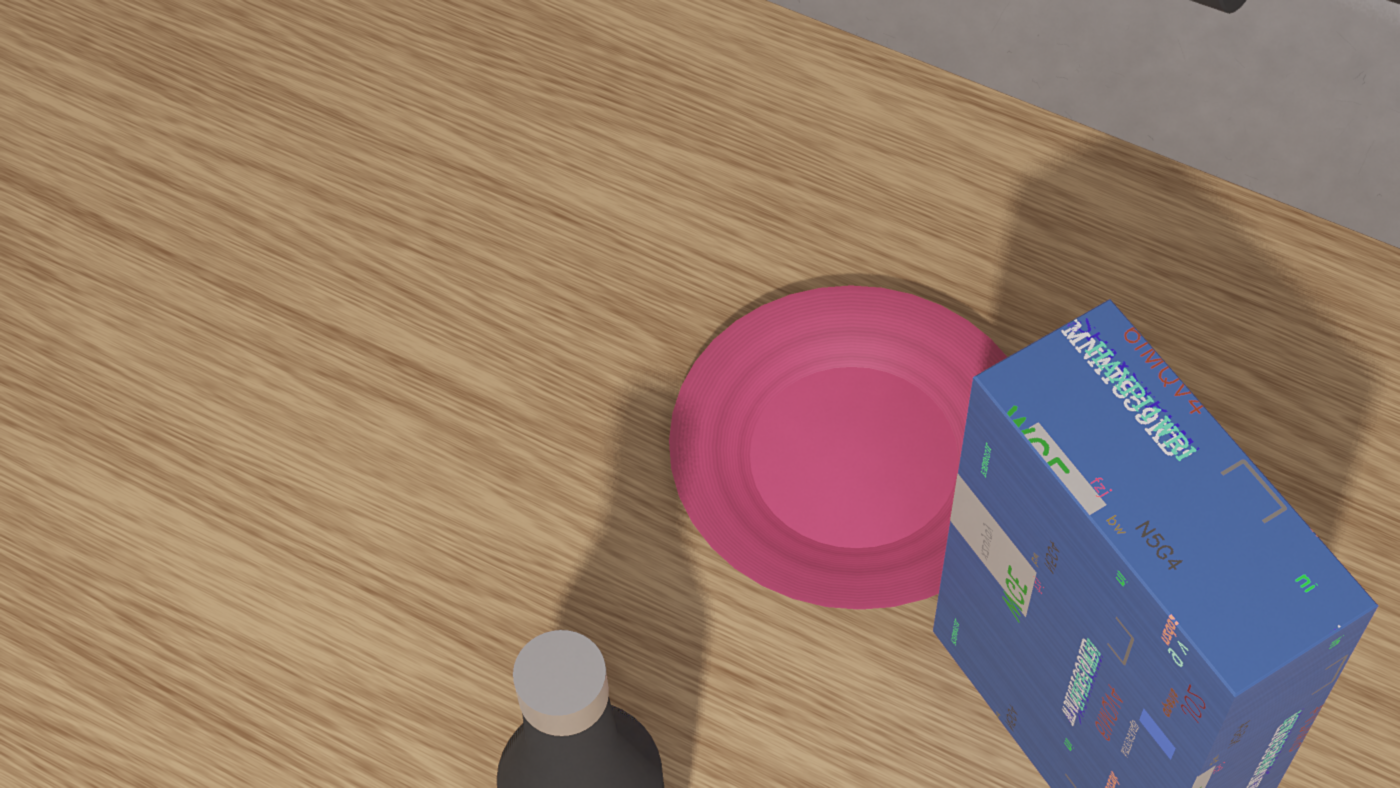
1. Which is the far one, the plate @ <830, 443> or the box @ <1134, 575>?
the plate
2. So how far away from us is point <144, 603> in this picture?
around 0.99 m
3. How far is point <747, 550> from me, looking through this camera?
around 0.98 m
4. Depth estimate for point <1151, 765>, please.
around 0.82 m
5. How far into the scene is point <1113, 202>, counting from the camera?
around 1.09 m
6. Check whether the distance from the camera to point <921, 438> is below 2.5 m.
yes
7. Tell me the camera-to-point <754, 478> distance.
around 1.01 m
